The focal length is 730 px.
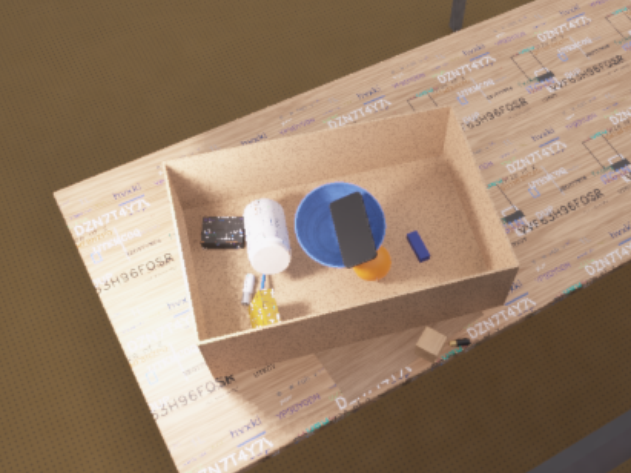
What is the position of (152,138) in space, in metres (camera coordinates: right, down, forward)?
(-0.579, -0.347, 2.756)

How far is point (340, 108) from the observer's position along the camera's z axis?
176.0 centimetres

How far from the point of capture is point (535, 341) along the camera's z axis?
2277 millimetres

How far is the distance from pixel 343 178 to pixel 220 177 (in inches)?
10.75

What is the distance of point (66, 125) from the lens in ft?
9.194

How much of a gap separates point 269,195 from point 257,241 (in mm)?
218

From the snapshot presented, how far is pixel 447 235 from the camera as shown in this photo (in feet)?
5.135

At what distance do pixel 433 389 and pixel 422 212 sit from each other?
2.686 ft

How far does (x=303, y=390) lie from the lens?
1.406 meters

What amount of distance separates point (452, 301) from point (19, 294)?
160.4cm

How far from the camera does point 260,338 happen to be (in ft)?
4.341

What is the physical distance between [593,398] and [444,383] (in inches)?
18.38

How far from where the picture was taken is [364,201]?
4.869ft

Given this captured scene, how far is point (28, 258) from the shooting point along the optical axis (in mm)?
2520

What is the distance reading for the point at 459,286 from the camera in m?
1.343

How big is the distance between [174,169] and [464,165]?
1.932 ft

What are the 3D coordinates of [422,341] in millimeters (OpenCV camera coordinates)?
(207, 203, 1396)

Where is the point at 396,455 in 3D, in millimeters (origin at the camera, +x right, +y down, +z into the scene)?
(238, 646, 2116)
